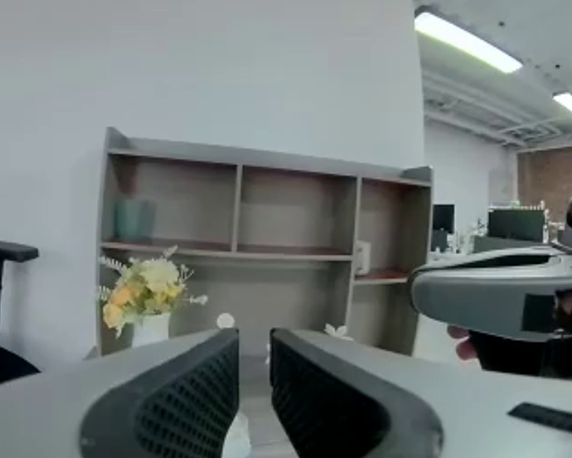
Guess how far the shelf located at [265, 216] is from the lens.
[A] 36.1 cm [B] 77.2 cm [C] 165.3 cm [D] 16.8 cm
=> B
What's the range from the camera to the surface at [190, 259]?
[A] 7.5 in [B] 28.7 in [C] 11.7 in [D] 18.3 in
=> B
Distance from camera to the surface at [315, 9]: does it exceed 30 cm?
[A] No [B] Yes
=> B
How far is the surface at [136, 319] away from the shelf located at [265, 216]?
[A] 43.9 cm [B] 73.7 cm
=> A
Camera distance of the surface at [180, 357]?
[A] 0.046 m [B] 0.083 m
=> B
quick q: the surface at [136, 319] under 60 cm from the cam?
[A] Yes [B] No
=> A
